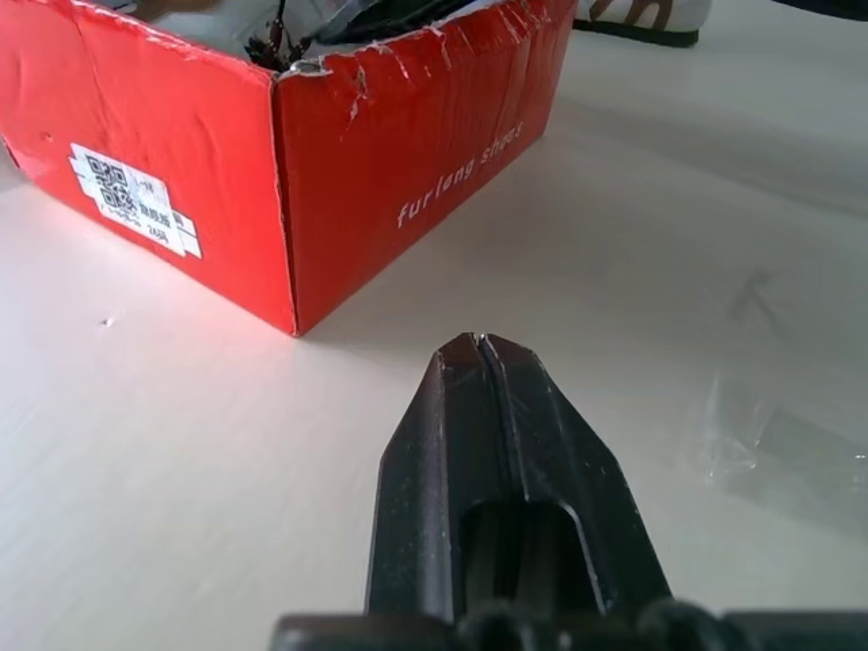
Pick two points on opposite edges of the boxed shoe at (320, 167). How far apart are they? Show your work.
True span ≈ 19.1 cm
Endpoints: (21, 167), (502, 167)
Span in the image = 502 − 21 = 481 px
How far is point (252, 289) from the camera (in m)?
0.160
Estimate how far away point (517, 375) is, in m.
0.077
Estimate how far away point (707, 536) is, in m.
0.133
